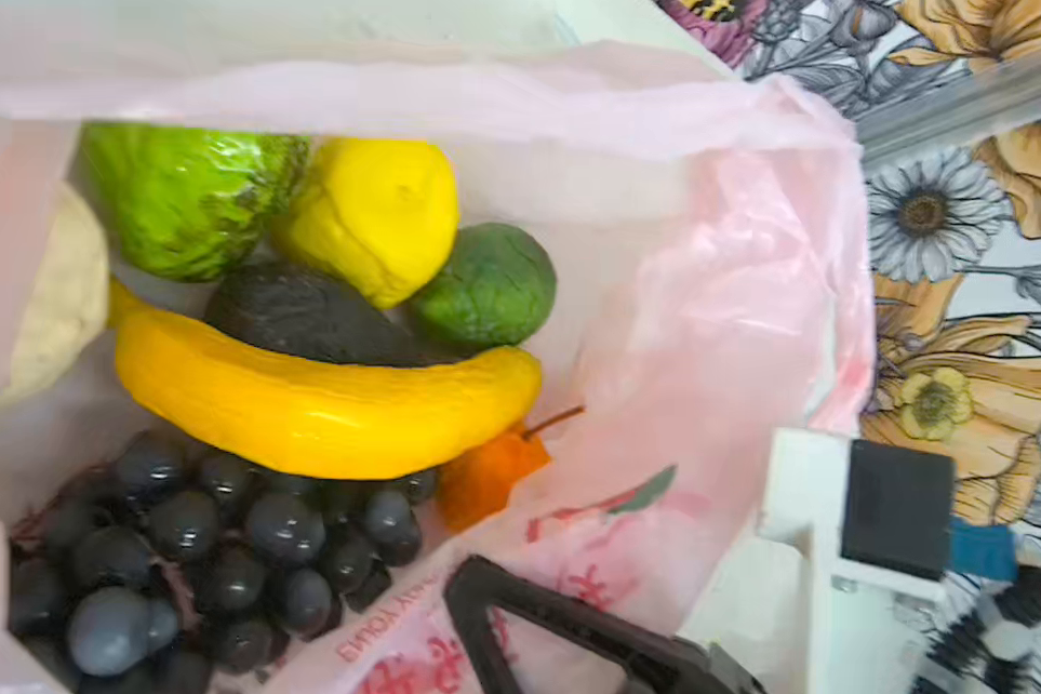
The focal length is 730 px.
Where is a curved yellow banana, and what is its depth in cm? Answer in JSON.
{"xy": [314, 417], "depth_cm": 21.7}
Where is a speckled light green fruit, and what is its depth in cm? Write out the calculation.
Pixel: (486, 301)
Edge pixels: (452, 347), (530, 235)
Apparent span = √((530 − 452)² + (347 − 235)²) = 136 px
Actual span ≈ 6.0 cm
Distance from the camera = focal length × actual span ÷ apparent span = 730 × 6.0 ÷ 136 = 32.2 cm
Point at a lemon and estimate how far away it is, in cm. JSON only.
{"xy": [371, 215], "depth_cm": 25.8}
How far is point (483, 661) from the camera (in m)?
0.227
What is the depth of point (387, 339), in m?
0.264
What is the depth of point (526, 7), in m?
0.443
